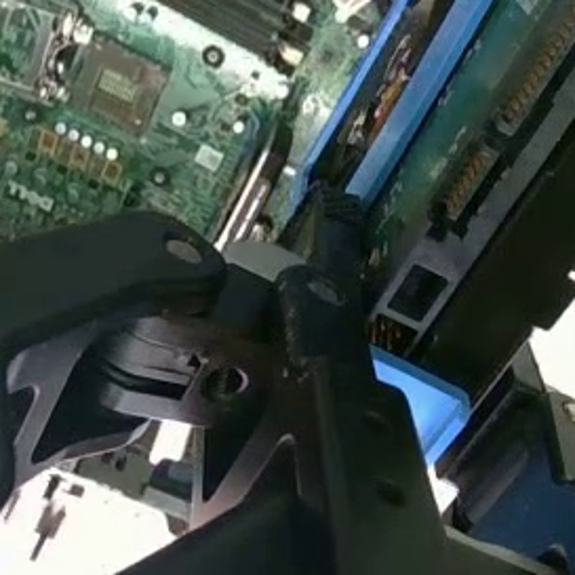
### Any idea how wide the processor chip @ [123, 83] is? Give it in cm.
About 4.1 cm.

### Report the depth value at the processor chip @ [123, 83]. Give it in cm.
About 43.1 cm.

